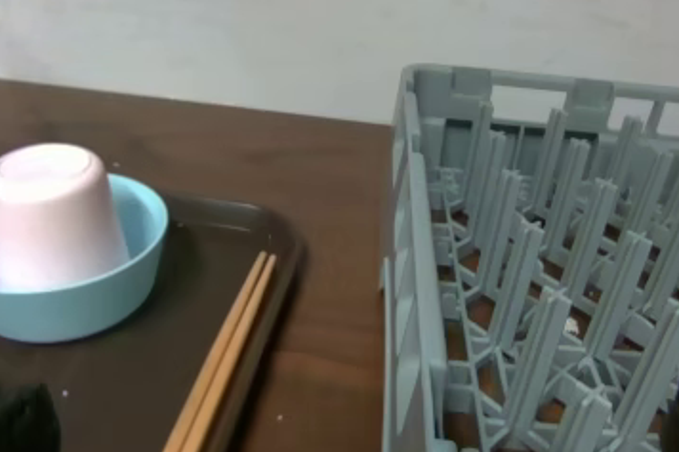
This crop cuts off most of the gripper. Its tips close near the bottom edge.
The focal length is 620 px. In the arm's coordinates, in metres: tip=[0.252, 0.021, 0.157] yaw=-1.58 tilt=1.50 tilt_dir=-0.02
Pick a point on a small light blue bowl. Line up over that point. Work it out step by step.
Small light blue bowl: at (65, 313)
Going straight down, the gripper lands: below the image
Gap right in the image ≈ -0.137 m
Gap up in the image ≈ 0.179 m
Image right, in the arm's axes = (cos(yaw), sin(yaw)) = (cos(-1.58), sin(-1.58)) = (-0.009, -1.000)
Image up, in the arm's axes = (-sin(yaw), cos(yaw)) = (1.000, -0.009)
Move = gap right × image right + gap up × image up = -0.137 × (-0.009, -1.000) + 0.179 × (1.000, -0.009) = (0.180, 0.135) m
Goal = tip + move = (0.252, 0.021) + (0.180, 0.135) = (0.432, 0.156) m
Distance to move = √(0.180² + 0.135²) = 0.225 m
Already lined up (within 0.02 m)? 0.225 ≥ 0.02, so no
